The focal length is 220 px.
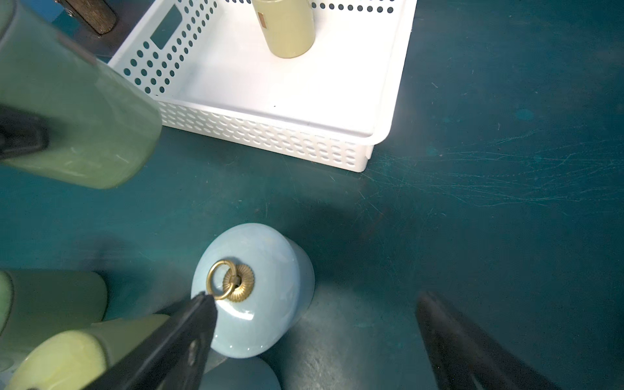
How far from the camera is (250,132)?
25.8cm

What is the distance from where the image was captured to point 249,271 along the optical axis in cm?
15.1

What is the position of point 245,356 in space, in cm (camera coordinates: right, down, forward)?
(-4.2, 10.2, 14.1)

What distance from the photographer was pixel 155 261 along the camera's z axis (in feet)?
0.858

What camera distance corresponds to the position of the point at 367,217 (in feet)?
0.817

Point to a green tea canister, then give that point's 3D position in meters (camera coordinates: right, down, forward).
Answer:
[78,118], at (-0.133, -0.036, 0.124)

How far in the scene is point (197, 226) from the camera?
271 millimetres

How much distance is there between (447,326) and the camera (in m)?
0.078

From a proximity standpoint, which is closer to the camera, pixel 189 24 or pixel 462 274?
pixel 462 274

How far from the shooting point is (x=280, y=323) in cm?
14.7

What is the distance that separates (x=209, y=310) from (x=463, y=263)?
0.779ft

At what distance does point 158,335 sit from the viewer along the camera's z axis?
0.225ft

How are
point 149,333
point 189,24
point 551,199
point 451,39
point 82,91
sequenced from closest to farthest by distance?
point 82,91, point 149,333, point 551,199, point 451,39, point 189,24

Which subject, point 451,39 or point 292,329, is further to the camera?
point 451,39

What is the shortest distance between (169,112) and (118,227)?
15.3cm

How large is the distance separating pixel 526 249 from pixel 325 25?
0.385m

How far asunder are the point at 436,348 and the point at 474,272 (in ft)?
0.579

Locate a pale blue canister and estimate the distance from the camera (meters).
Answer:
[251,291], 0.149 meters

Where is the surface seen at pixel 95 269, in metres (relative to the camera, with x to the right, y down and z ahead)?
(-0.264, 0.095, 0.267)
